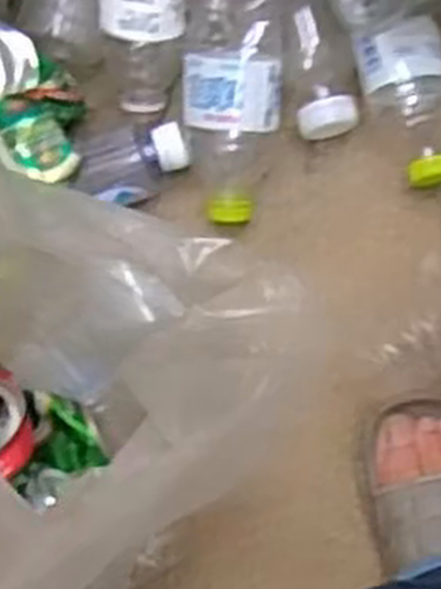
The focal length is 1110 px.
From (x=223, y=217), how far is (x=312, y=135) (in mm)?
85

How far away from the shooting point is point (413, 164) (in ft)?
2.425

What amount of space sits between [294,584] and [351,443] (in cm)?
10.0

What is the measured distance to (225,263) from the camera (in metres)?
0.561

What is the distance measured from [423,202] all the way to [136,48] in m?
0.226

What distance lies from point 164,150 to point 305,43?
12.2 centimetres

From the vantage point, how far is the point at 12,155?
0.736 meters

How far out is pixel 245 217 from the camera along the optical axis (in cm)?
76.9

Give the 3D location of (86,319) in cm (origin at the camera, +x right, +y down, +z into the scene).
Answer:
(-8.7, 1.5, 74.4)

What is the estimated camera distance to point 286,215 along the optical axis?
2.559 ft

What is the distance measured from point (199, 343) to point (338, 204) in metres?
0.263

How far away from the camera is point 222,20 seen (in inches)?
28.57

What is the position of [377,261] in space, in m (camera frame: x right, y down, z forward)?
(0.110, -0.023, 0.767)

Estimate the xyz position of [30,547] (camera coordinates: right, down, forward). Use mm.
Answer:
(-64, 85, 394)

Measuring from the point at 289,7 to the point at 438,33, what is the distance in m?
0.115

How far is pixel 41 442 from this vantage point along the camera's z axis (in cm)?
69.3

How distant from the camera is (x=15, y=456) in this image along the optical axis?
628 millimetres

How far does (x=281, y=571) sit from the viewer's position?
759 mm
